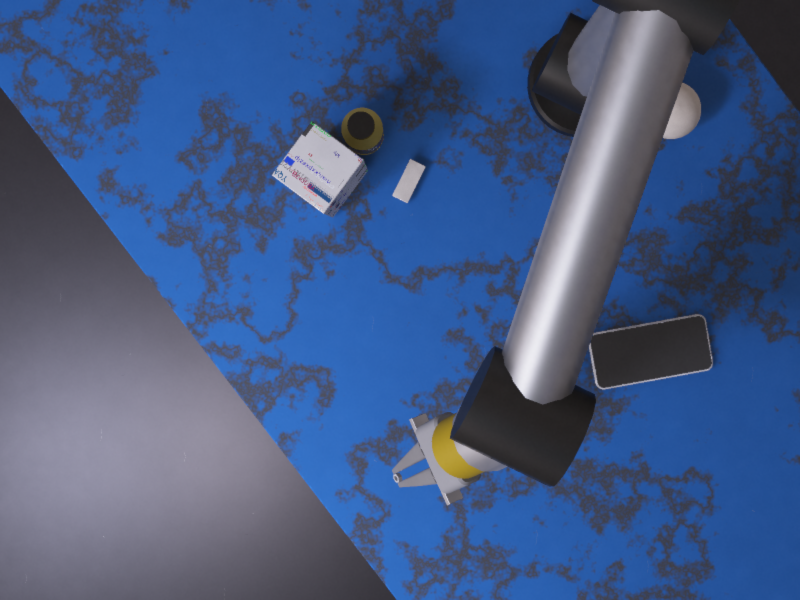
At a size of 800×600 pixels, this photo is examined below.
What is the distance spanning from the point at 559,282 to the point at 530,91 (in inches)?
17.18

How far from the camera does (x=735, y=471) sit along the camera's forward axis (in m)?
1.55

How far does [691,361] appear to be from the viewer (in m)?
1.54

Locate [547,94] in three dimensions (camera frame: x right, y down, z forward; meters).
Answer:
(0.161, -0.225, 1.415)

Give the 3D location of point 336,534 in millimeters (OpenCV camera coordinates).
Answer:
(-113, 417, 2300)

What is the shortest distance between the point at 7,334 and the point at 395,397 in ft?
3.32

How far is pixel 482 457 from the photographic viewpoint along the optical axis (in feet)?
3.99

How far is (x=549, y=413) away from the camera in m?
1.16

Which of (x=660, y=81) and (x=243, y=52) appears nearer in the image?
(x=660, y=81)

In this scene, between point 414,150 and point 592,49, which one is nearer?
point 592,49

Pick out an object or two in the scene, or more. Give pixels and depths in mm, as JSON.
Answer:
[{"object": "phone", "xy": [650, 351], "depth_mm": 1537}, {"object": "block", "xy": [408, 181], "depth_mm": 1523}]

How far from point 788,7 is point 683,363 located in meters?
0.99

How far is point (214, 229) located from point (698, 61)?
60.7 cm

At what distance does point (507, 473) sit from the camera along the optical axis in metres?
1.55

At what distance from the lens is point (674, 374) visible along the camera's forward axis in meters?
1.54

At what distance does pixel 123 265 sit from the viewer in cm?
228.1

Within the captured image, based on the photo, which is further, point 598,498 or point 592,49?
point 598,498

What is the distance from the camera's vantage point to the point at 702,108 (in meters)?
1.53
